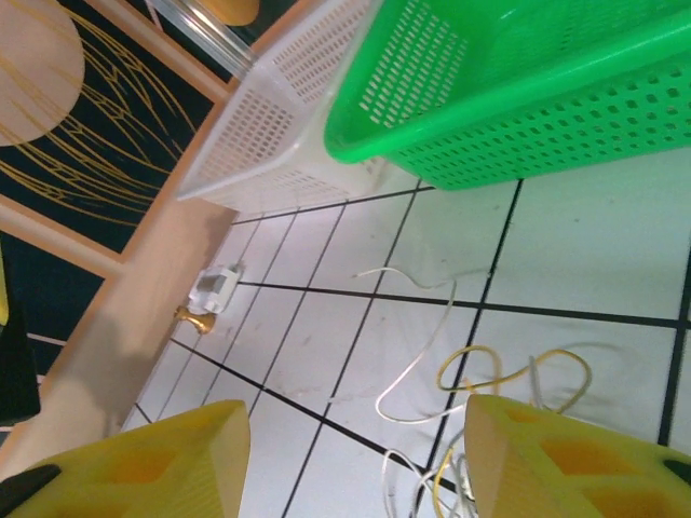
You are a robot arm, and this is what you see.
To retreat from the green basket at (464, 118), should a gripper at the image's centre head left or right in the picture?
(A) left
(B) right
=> A
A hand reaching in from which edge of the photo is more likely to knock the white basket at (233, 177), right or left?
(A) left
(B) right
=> A
